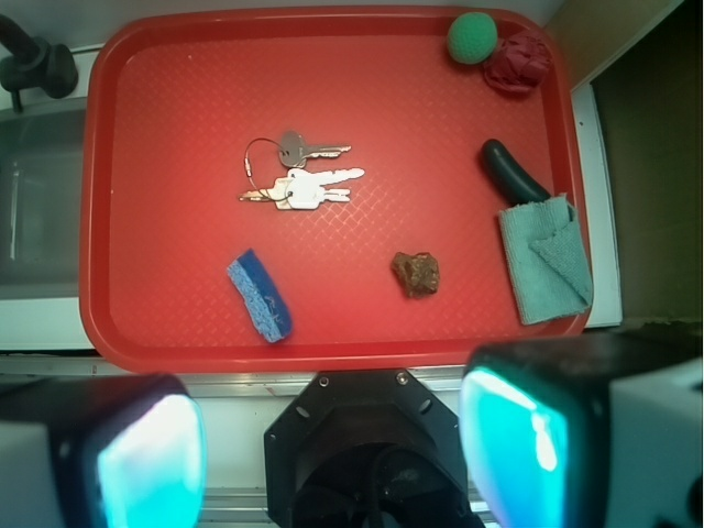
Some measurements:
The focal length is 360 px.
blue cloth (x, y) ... <545, 259>
